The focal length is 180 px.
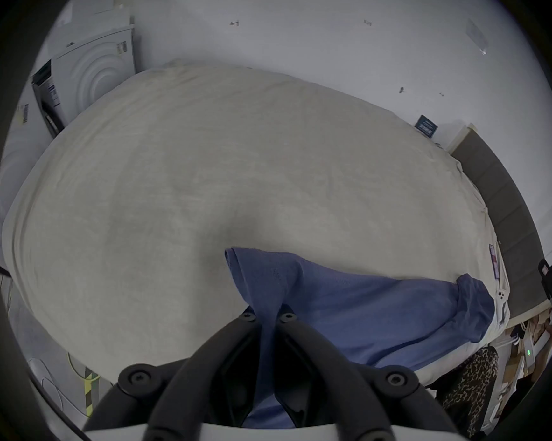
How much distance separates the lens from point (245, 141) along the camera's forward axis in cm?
32.4

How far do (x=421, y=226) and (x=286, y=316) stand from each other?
0.407 metres

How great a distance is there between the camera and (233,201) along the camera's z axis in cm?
25.1

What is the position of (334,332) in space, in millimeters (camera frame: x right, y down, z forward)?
(70, 130, 178)

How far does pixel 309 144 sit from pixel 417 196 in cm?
31.9

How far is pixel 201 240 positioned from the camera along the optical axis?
0.212 meters

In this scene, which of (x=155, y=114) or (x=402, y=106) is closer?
(x=155, y=114)

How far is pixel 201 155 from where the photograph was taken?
0.285 metres

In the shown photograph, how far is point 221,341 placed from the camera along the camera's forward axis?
0.065m

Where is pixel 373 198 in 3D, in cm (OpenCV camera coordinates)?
(19.3, -4.5, 32.3)

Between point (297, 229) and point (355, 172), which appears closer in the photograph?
point (297, 229)

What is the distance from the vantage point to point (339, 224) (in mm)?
270

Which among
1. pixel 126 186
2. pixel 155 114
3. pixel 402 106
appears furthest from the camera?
pixel 402 106

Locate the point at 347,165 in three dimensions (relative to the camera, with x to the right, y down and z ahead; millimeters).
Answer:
(151, -117, 353)

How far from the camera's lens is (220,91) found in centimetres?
44.3

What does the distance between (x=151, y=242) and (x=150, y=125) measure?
0.303 m

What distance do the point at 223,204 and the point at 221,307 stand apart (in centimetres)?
13.6

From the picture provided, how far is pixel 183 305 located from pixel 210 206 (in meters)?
0.135

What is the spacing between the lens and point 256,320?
8.8 centimetres

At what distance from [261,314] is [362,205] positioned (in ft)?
0.905

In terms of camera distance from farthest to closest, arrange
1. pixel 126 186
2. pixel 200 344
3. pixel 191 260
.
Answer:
pixel 126 186 → pixel 191 260 → pixel 200 344

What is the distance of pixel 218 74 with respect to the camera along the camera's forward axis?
56.3cm
